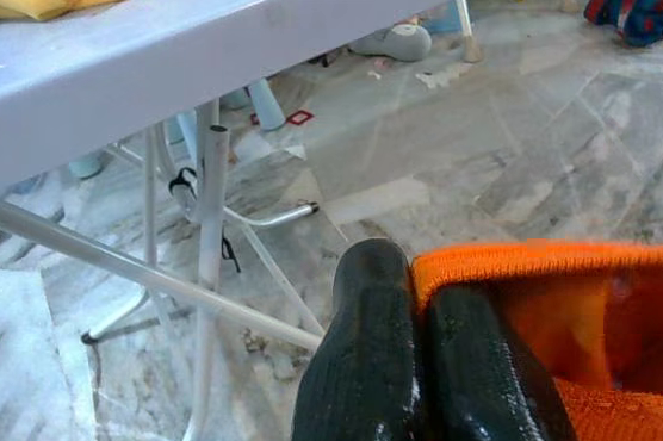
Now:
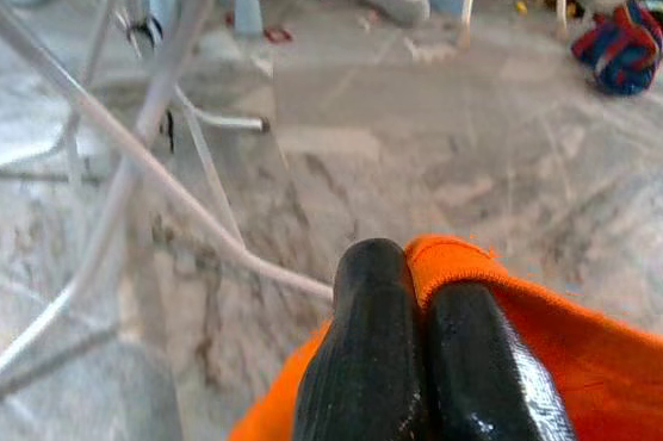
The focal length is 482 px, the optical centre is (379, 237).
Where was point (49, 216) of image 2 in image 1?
[156, 360]
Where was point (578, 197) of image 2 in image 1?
[648, 166]
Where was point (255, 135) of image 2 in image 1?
[308, 219]
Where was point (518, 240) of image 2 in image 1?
[598, 235]
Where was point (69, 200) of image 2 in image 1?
[167, 341]
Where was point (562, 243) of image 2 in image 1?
[647, 222]
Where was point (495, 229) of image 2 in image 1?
[570, 231]
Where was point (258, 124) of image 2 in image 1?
[307, 209]
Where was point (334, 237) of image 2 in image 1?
hidden
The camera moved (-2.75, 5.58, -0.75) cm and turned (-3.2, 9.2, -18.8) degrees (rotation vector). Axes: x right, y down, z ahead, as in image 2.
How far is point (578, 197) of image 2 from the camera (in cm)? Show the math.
Same point in image 1: (648, 166)
Lens distortion: small
With the camera's turn undone = (648, 166) rotated by (3.2, -9.2, 18.8) degrees = (568, 218)
Parallax in y = 218 - 197 = 21 px
Pixels from centre = 218 - 237 = -19 px
Depth = (focal length × move down - pixels from centre × move ahead) / parallax = (482 × 5.58 - (-19) × (-0.75)) / 21 = (2689.56 - 14.25) / 21 = 2675.31 / 21 = 127.4 cm
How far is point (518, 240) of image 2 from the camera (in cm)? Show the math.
Same point in image 1: (598, 235)
Lens distortion: small
With the camera's turn undone = (598, 235) rotated by (3.2, -9.2, 18.8) degrees = (505, 264)
Parallax in y = 264 - 240 = 24 px
Pixels from centre = 264 - 237 = 27 px
Depth = (focal length × move down - pixels from centre × move ahead) / parallax = (482 × 5.58 - 27 × (-0.75)) / 24 = (2689.56 - (-20.25)) / 24 = 2709.81 / 24 = 112.9 cm
